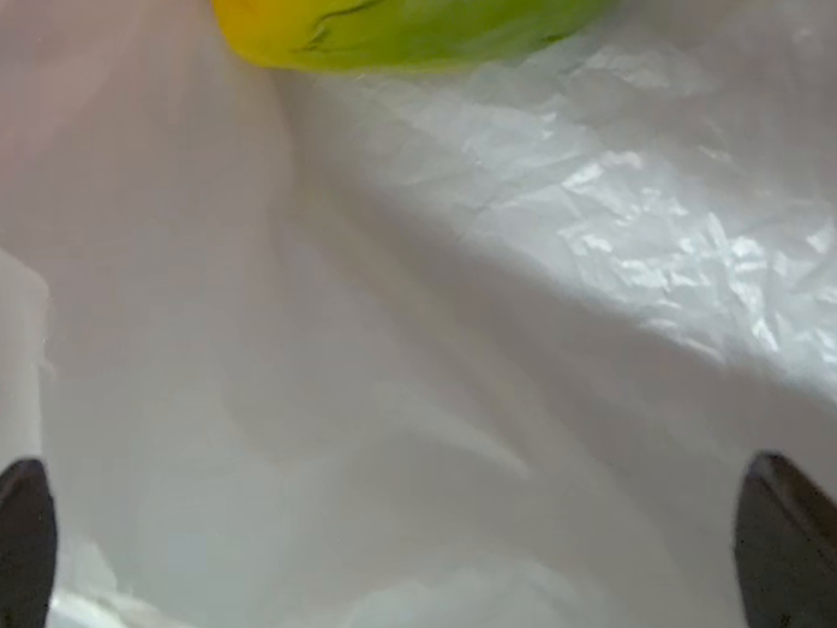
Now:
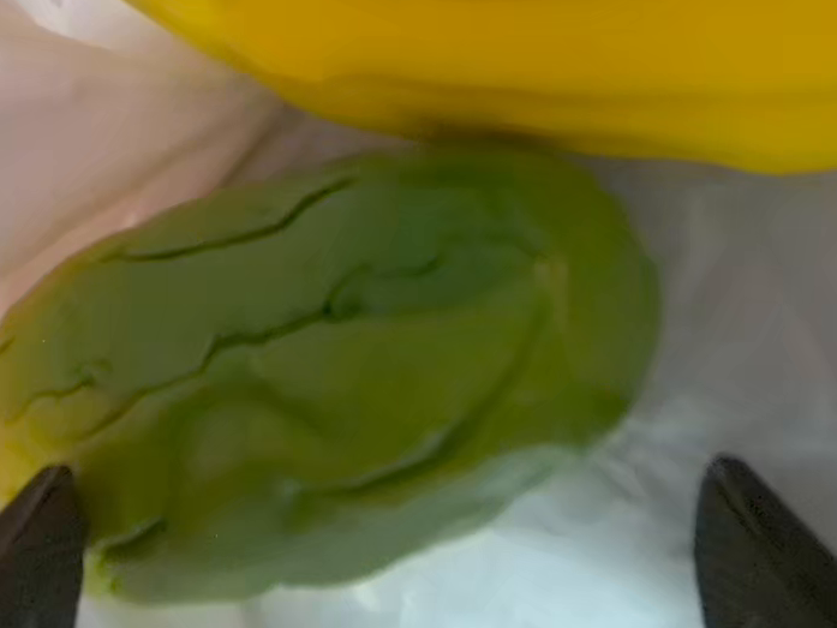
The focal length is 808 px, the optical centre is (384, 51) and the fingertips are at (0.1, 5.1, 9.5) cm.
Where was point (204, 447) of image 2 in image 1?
out of view
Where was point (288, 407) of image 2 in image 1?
out of view
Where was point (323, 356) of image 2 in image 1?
out of view
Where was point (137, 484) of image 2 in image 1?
out of view
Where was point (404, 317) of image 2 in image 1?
out of view
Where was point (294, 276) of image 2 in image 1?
out of view
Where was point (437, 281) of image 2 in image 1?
out of view
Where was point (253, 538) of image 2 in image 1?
[432, 1]
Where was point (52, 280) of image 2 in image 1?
out of view
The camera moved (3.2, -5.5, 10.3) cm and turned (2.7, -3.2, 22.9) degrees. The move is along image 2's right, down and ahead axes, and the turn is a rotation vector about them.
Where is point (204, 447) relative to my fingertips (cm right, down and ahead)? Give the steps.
Match in image 1: out of view, so can't triangulate
Depth by eye ≈ 8.8 cm
Right of the camera ≈ -2.0 cm
Down from the camera ≈ 4.0 cm
Offset = (right, down, depth) - fingertips = (-2.0, 4.0, 8.8) - (0.1, 5.1, 9.5) = (-2.1, -1.1, -0.7) cm
Would the fingertips close on that exact spot? maybe
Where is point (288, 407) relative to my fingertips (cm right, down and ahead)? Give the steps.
Match in image 1: out of view, so can't triangulate
Depth by eye ≈ 8.5 cm
Right of the camera ≈ -1.0 cm
Down from the camera ≈ 3.5 cm
Offset = (right, down, depth) - fingertips = (-1.0, 3.5, 8.5) - (0.1, 5.1, 9.5) = (-1.1, -1.6, -1.0) cm
Would the fingertips close on that exact spot? no
